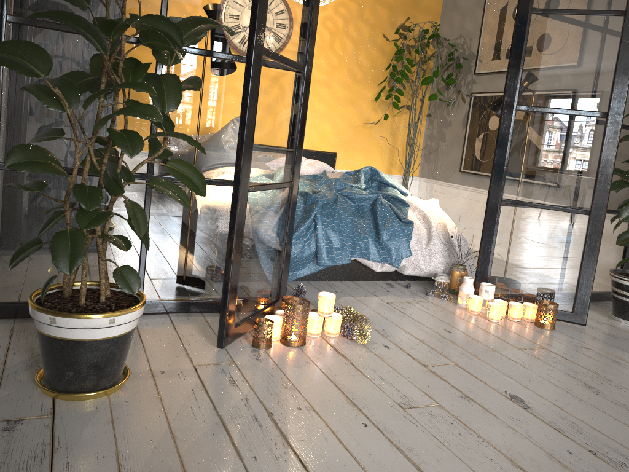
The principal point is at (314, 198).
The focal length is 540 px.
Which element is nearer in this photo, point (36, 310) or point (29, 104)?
point (36, 310)

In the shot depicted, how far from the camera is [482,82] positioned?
5403 millimetres

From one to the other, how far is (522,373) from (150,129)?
193 centimetres

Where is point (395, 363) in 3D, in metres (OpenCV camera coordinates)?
(0.34, 0.69, 2.29)

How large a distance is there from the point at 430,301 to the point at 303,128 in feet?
4.55

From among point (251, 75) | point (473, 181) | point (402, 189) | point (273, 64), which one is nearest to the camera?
point (251, 75)

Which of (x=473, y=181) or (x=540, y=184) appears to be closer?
(x=540, y=184)

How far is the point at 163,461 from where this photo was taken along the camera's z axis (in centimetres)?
144

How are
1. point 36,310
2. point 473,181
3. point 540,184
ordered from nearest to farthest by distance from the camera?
point 36,310 → point 540,184 → point 473,181

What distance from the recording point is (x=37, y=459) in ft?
4.58

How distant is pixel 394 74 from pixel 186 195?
4190 mm

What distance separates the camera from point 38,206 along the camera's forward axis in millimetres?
2260

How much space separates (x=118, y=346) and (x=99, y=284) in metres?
0.22

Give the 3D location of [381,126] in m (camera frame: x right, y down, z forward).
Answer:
(0.73, -0.79, 5.94)

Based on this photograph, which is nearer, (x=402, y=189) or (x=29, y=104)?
(x=29, y=104)

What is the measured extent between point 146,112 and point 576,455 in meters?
1.69

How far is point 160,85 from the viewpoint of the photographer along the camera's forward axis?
1.97 meters

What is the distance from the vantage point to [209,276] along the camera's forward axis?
8.57ft

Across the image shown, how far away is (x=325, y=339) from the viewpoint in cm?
246

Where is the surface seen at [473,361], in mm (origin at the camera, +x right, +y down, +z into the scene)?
(709, 721, 2418)

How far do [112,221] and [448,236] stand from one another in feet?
7.31

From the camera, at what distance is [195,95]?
246cm

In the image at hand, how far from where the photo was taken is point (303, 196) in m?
3.40
